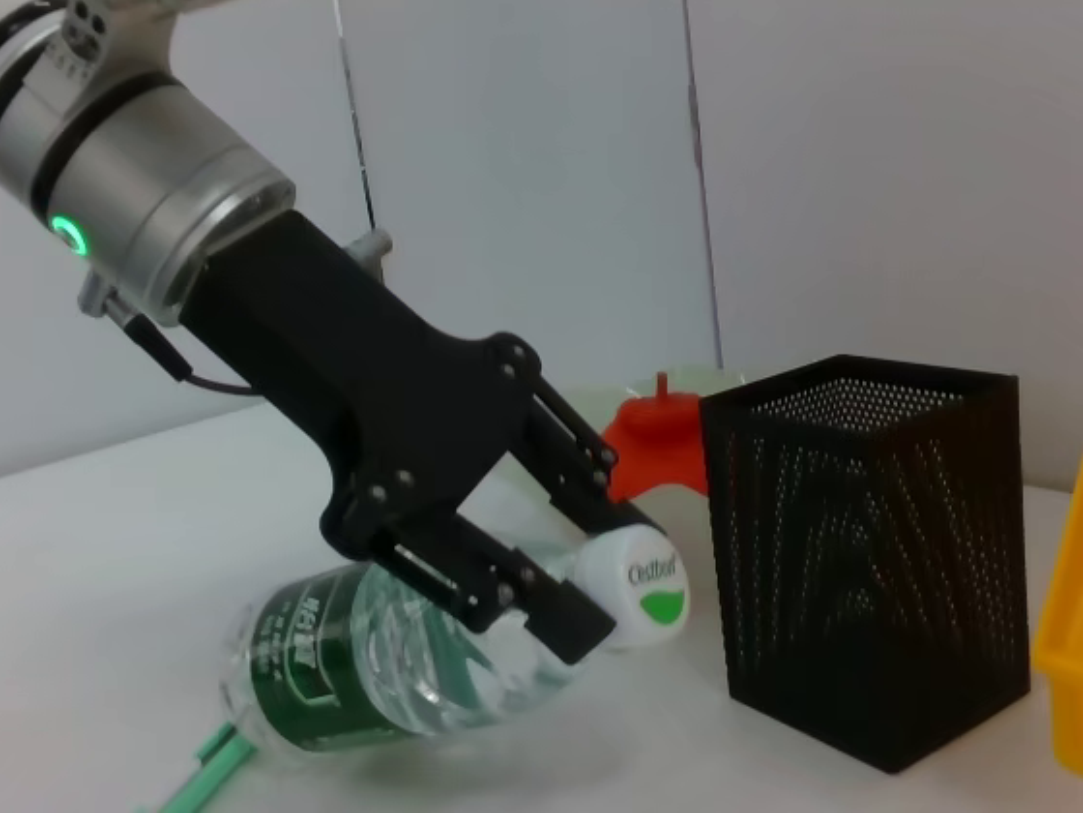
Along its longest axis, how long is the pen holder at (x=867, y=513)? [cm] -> Approximately 13.8 centimetres.
